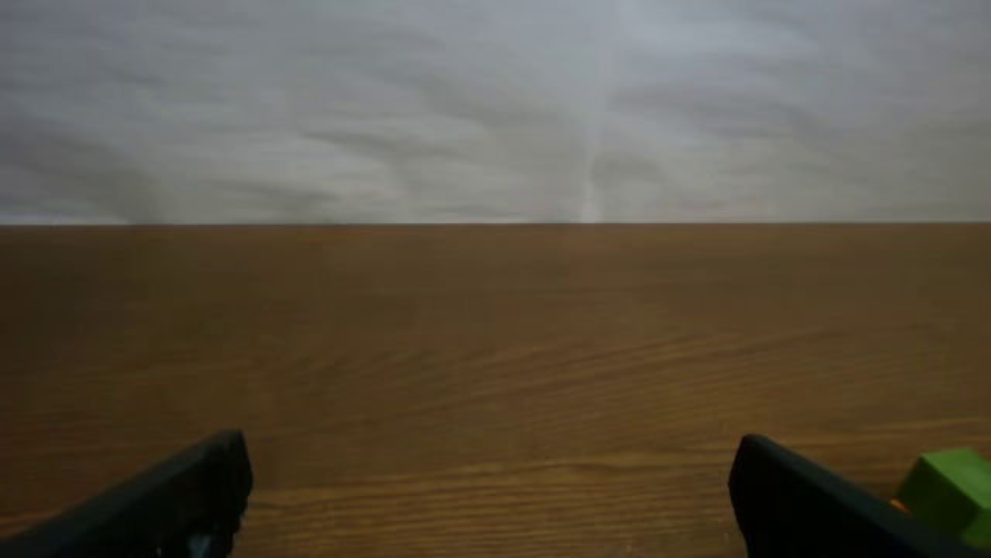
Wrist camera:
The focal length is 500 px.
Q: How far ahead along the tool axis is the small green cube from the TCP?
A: 10.6 cm
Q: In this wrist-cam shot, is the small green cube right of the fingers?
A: yep
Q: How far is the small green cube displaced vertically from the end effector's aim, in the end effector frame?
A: 11.8 cm down
